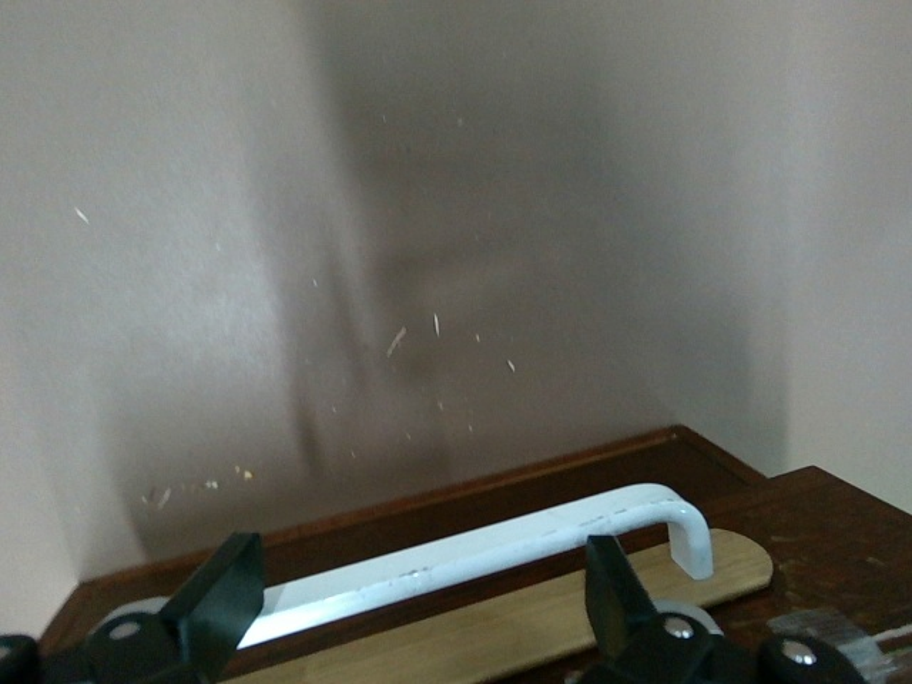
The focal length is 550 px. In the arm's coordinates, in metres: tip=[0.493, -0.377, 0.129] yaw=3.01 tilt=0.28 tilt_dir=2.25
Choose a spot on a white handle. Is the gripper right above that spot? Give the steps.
White handle: at (359, 587)
Where the gripper would land: (425, 556)
Gap right in the image ≈ -0.020 m
Gap up in the image ≈ 0.000 m
Image right, in the arm's axes = (cos(yaw), sin(yaw)) = (cos(3.01), sin(3.01)) = (-0.991, 0.131)
Image up, in the arm's axes = (-sin(yaw), cos(yaw)) = (-0.131, -0.991)
Move = gap right × image right + gap up × image up = -0.020 × (-0.991, 0.131) + 0.000 × (-0.131, -0.991) = (0.020, -0.003) m
Target = tip + move = (0.493, -0.377) + (0.020, -0.003) = (0.513, -0.380) m
Length of the move = √(0.020² + (-0.003)²) = 0.02022 m
Lined up (within 0.02 m)? 0.02022 ≥ 0.02, so no
